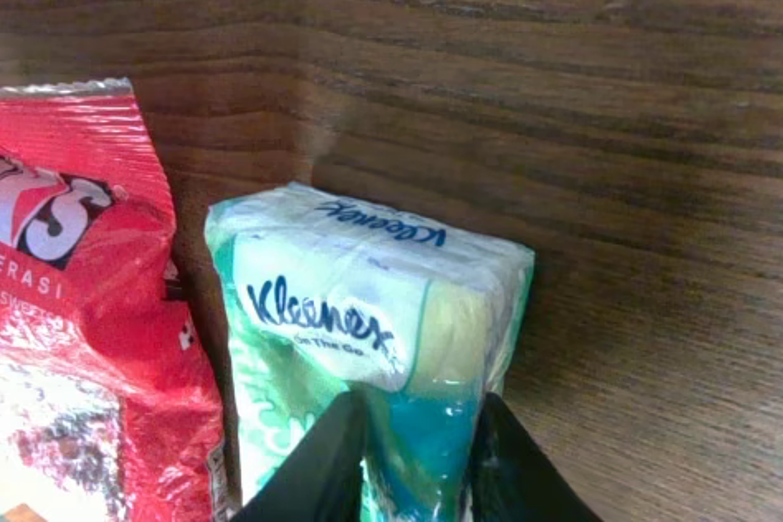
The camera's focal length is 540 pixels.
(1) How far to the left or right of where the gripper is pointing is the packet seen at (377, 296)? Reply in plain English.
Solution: My estimate is 0.5 cm to the left.
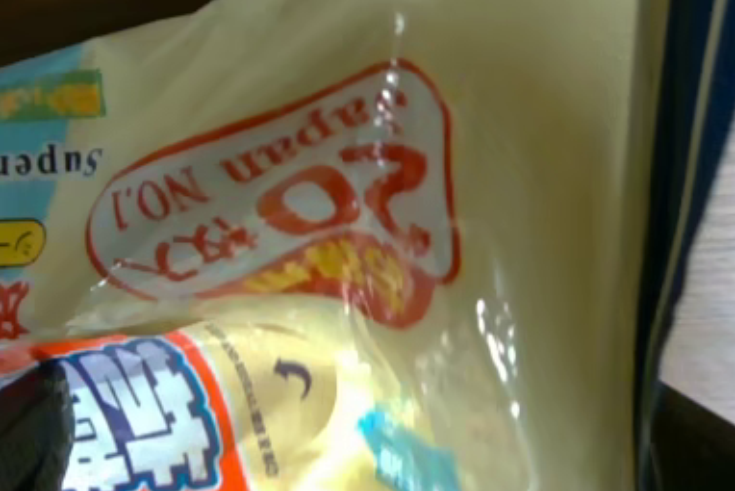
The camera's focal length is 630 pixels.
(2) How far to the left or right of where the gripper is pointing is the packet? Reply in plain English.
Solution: My estimate is 0.3 cm to the left.
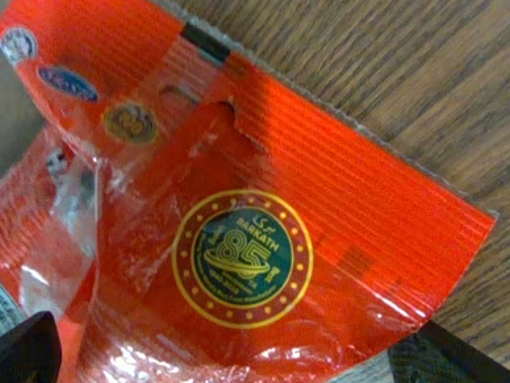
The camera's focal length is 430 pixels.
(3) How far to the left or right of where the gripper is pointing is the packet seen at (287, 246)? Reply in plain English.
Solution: My estimate is 1.3 cm to the right.
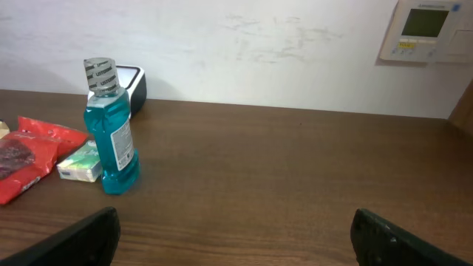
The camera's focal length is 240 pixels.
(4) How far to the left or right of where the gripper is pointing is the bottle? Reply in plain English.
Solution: My estimate is 14.5 cm to the left.
